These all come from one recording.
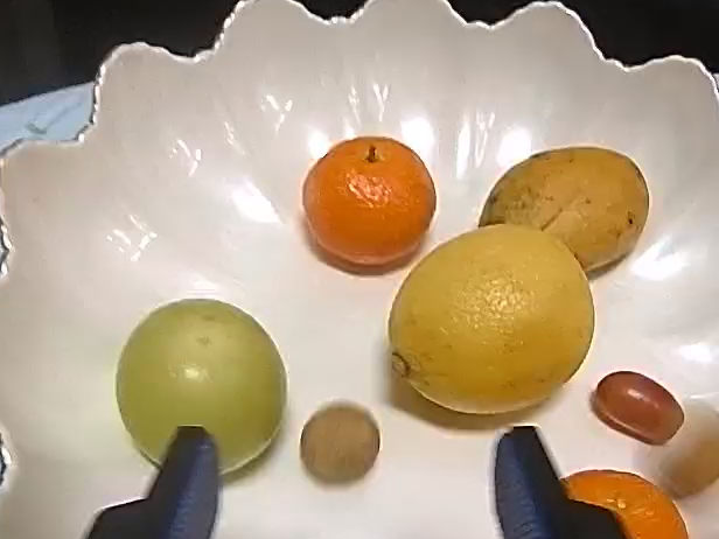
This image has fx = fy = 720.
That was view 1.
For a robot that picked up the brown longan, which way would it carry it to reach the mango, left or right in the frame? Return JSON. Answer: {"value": "right"}
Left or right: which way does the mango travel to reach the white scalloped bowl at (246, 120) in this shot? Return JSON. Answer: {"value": "left"}
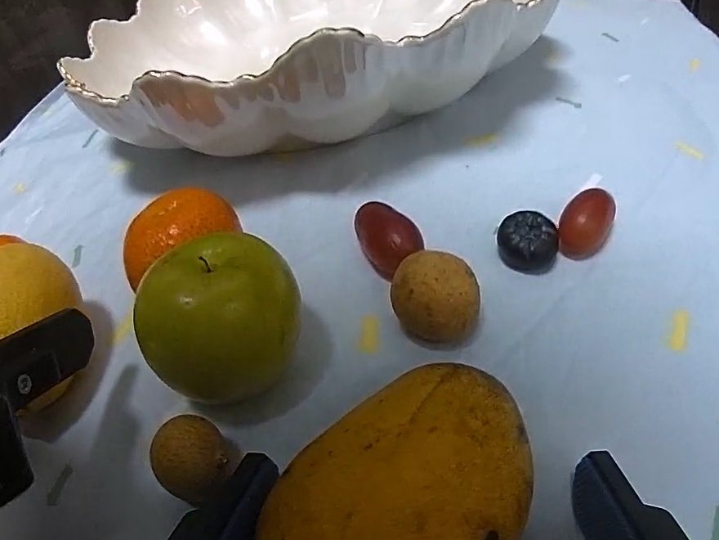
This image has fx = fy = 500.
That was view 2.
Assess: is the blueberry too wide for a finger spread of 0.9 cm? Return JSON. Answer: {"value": true}
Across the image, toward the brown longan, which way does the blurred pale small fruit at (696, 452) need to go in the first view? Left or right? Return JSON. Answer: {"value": "left"}
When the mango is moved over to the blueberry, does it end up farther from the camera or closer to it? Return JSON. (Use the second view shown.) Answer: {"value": "farther"}
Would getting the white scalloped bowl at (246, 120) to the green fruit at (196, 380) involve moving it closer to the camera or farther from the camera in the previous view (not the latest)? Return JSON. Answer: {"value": "closer"}
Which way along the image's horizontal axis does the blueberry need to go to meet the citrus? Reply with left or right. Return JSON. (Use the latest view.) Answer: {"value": "left"}
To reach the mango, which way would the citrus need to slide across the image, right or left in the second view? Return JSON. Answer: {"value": "right"}
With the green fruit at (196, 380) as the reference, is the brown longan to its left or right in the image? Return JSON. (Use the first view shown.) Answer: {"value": "right"}
